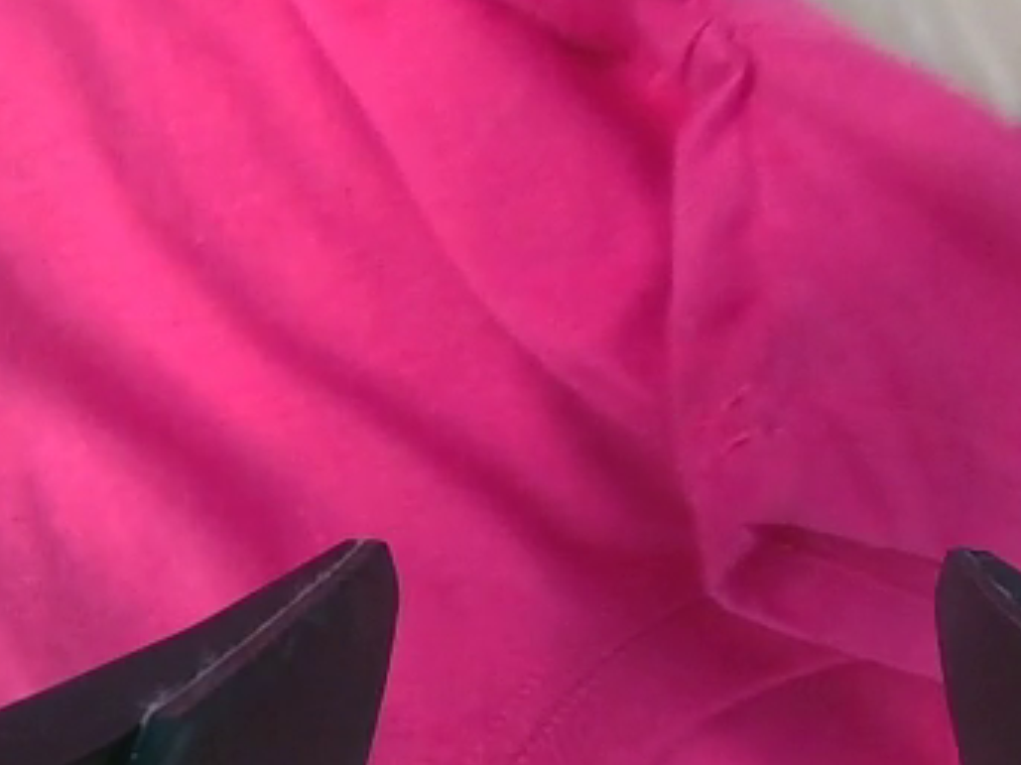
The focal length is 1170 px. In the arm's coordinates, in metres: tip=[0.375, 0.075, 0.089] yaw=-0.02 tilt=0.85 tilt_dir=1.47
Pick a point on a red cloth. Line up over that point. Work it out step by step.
Red cloth: pixel (266, 147)
Where the gripper would land: (631, 523)
Offset right in the picture: about -0.066 m
Offset up in the picture: about 0.069 m
Picture right, in the arm's axes = (cos(yaw), sin(yaw)) = (cos(-0.02), sin(-0.02)) = (1.000, -0.020)
Picture up, in the arm's axes = (-sin(yaw), cos(yaw)) = (0.020, 1.000)
Move = offset right * picture right + offset up * picture up = -0.066 * (1.000, -0.020) + 0.069 * (0.020, 1.000) = (-0.065, 0.070) m
Goal = tip + move = (0.375, 0.075) + (-0.065, 0.070) = (0.310, 0.145) m
Length of the move = sqrt((-0.065)^2 + 0.070^2) = 0.096 m
Already lined up (within 0.02 m)? 0.096 >= 0.02, so no
